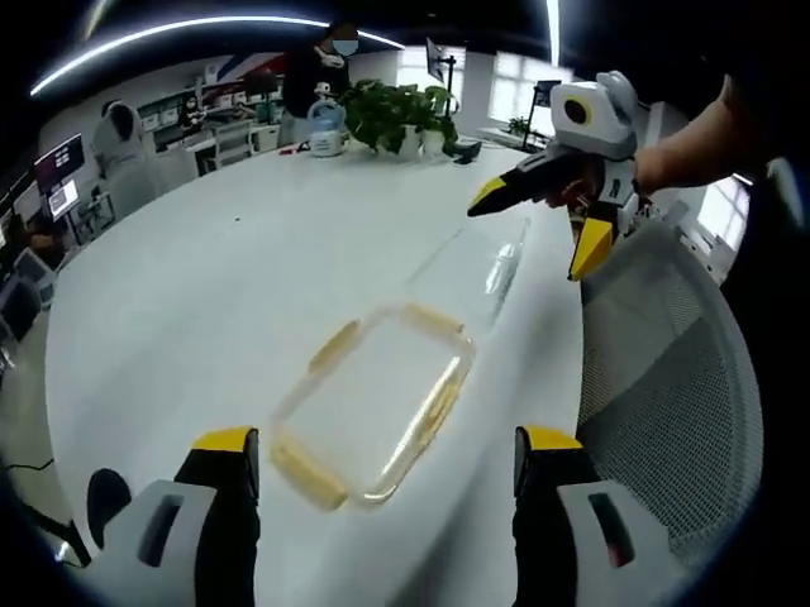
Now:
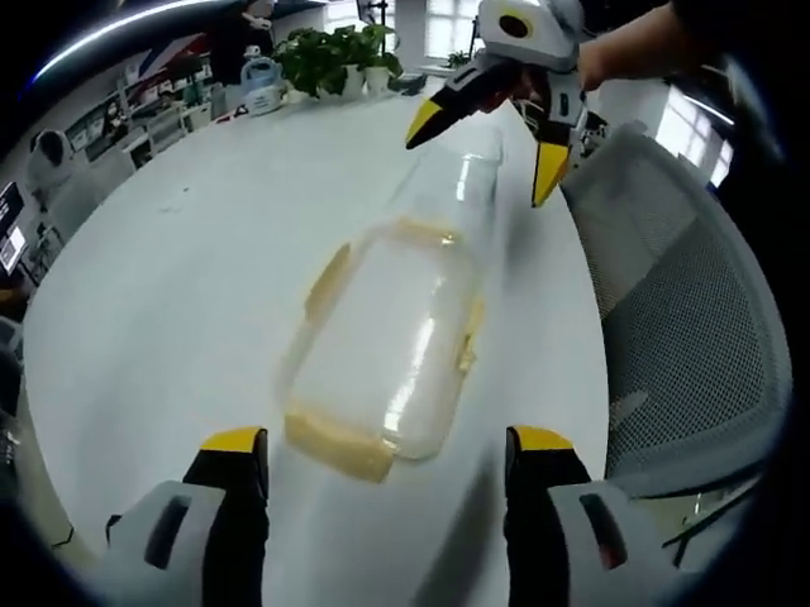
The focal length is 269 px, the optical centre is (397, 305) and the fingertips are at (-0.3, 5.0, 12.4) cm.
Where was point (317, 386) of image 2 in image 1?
[304, 427]
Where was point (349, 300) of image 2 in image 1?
[349, 367]
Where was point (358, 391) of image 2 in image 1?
[337, 439]
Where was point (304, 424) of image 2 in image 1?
[284, 450]
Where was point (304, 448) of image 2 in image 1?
[279, 467]
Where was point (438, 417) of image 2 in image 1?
[391, 477]
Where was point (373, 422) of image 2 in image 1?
[341, 466]
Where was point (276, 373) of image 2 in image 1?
[275, 407]
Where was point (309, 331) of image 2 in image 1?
[309, 384]
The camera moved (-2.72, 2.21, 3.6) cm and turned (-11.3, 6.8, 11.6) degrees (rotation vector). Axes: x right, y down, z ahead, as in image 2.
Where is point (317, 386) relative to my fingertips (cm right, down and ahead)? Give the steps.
In image 1: (304, 427)
Lens distortion: too large to triangulate
Depth ≈ 15.5 cm
Right of the camera ≈ -5.0 cm
Down from the camera ≈ 5.0 cm
Offset = (right, down, depth) − fingertips = (-5.0, 5.0, 15.5) − (-0.3, 5.0, 12.4) = (-4.7, 0.0, 3.1) cm
Would the fingertips close on that exact spot? no
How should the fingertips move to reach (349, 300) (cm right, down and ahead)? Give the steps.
In image 1: (349, 367)
Lens distortion: small
Without the rotation = (349, 367) rotated by (11.3, -6.8, -11.6) degrees = (325, 326)
Shift in y = 326 − 300 = 26 px
Pixels from centre = 326 − 305 = 21 px
Depth = (focal length × move down − pixels from centre × move ahead) ÷ shift = (269 × 2.21 − 21 × 3.6) ÷ 26 = (594.49 − 75.6) ÷ 26 = 518.89 ÷ 26 = 20.0 cm
Right of the camera = (x − centre x) × depth ÷ focal length = (349 − 397) × 20.0 ÷ 269 = -3.6 cm
Down from the camera = (y − centre y) × depth ÷ focal length = (300 − 305) × 20.0 ÷ 269 = -0.4 cm
Offset = (right, down, depth) − fingertips = (-3.6, -0.4, 20.0) − (-0.3, 5.0, 12.4) = (-3.3, -5.4, 7.6) cm
Would the fingertips close on that exact spot? no
